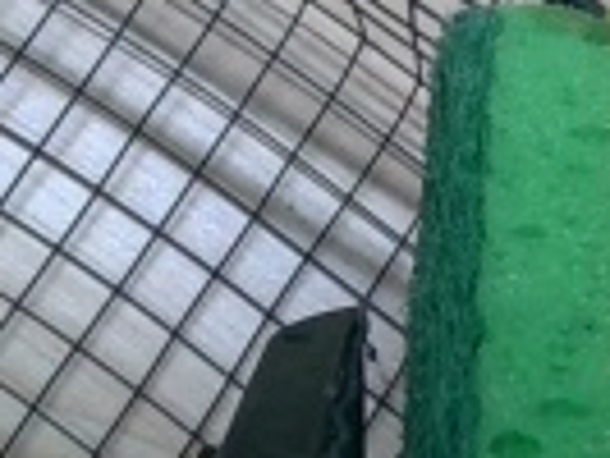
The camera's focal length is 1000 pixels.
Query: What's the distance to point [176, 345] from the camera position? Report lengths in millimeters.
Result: approximately 181 mm
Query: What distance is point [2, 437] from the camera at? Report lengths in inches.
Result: approximately 7 in
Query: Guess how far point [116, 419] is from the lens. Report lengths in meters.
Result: approximately 0.18 m
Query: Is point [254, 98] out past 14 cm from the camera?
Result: yes
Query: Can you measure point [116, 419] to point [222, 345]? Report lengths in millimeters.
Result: approximately 22 mm
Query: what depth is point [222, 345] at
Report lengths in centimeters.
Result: approximately 18 cm
